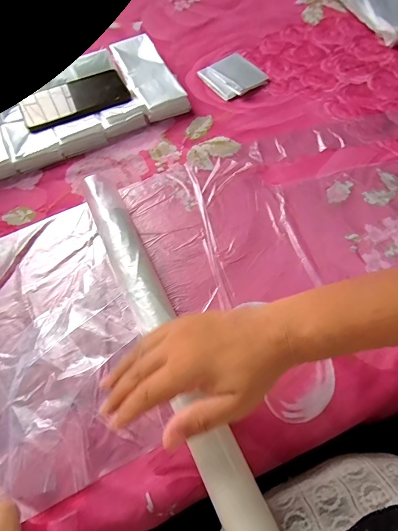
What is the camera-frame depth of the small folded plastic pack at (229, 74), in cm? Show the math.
Edge pixels: (197, 72), (268, 79)
Physical size across the line of sight ≈ 11.5 cm
Size in pixels = sqrt((268 - 197)^2 + (79 - 72)^2) = 71 px
Focal length ≈ 320 px
Depth = focal length * physical size / size in pixels = 320 * 11.5 / 71 = 51.8 cm
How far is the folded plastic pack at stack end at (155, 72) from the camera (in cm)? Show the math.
Edge pixels: (125, 39), (174, 116)
Physical size across the line of sight ≈ 14.5 cm
Size in pixels = sqrt((174 - 125)^2 + (116 - 39)^2) = 91 px
Depth = focal length * physical size / size in pixels = 320 * 14.5 / 91 = 51.0 cm
